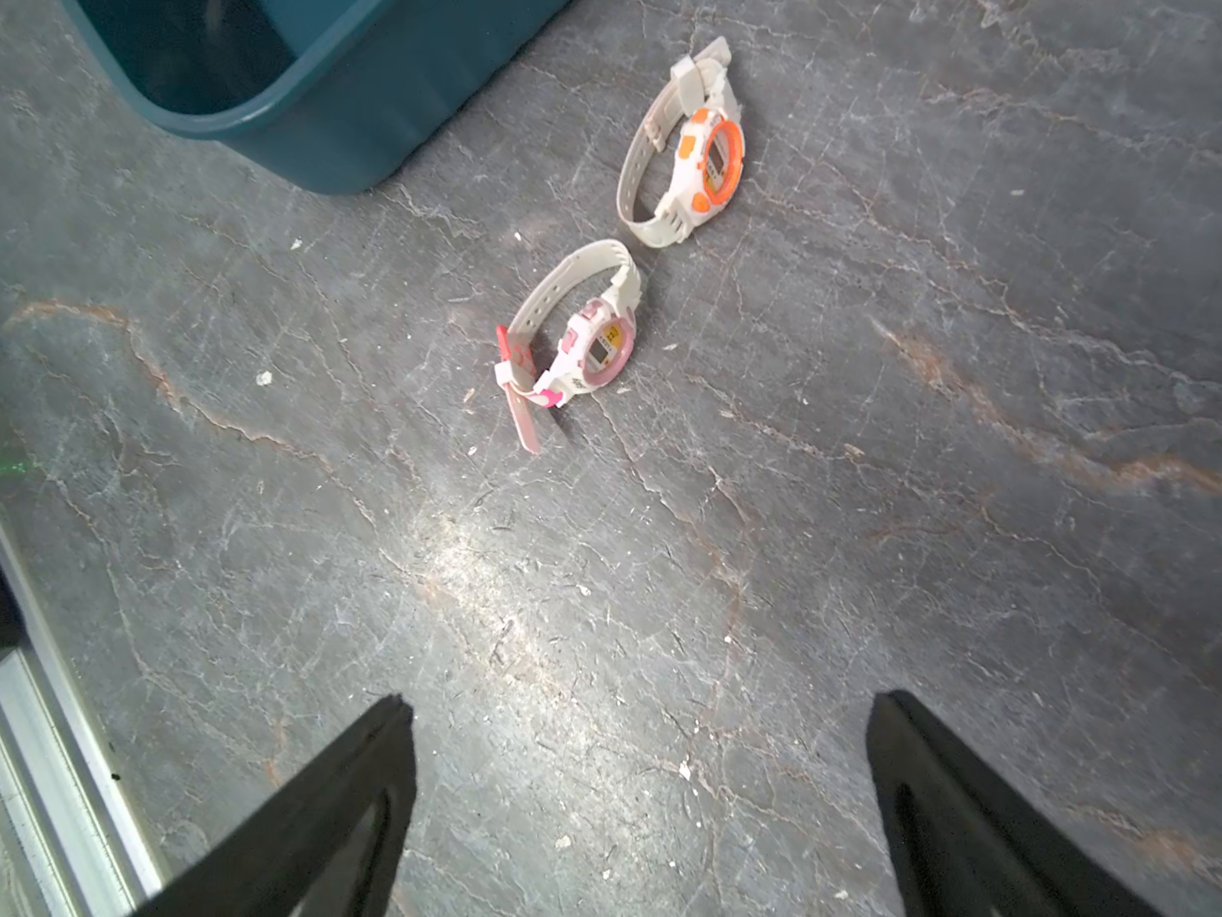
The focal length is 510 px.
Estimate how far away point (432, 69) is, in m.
0.20
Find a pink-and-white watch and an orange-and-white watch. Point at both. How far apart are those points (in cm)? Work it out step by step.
Pink-and-white watch: at (596, 346), depth ≈ 18.6 cm
Orange-and-white watch: at (707, 177), depth ≈ 18.4 cm
Offset in the image plane ≈ 6.9 cm
Depth offset = 18.6 - 18.4 = 0.2 cm
Distance = √(offset in the image plane² + depth offset²) = √(6.9² + 0.2²) = 6.9 cm
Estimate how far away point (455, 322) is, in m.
0.22
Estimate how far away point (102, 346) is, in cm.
25.1
